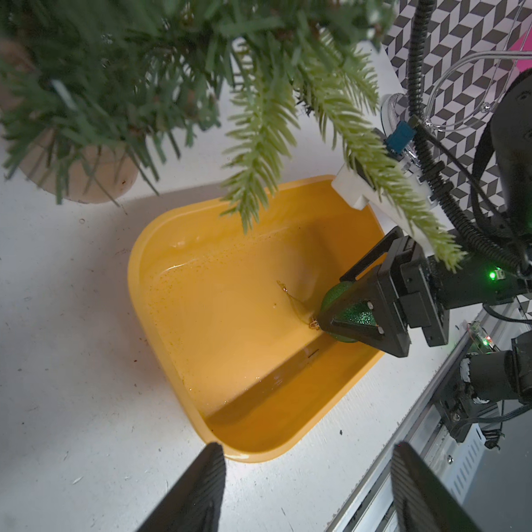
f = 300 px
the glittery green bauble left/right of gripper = right
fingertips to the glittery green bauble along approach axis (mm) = 148
